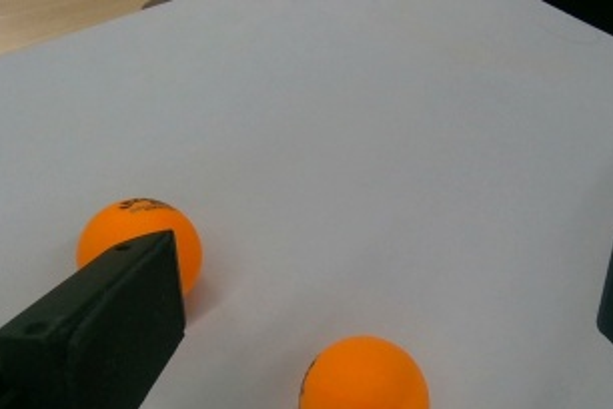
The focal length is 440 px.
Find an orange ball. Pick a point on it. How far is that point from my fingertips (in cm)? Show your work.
Where the fingertips would meet: pixel (383, 248), depth ≈ 11.2 cm
Orange ball: pixel (363, 389), depth ≈ 12.3 cm
Forward = object depth - fingertip depth = 12.3 - 11.2 = 1.1 cm
Right of the fingertips ≈ -0.5 cm
Down from the fingertips ≈ 4.0 cm
Straight-line distance = √(forward² + right² + down²) = √(1.1² + (-0.5)² + 4.0²) = 4.2 cm
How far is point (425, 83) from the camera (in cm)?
27.6
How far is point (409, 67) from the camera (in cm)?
28.4
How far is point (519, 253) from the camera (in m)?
0.21
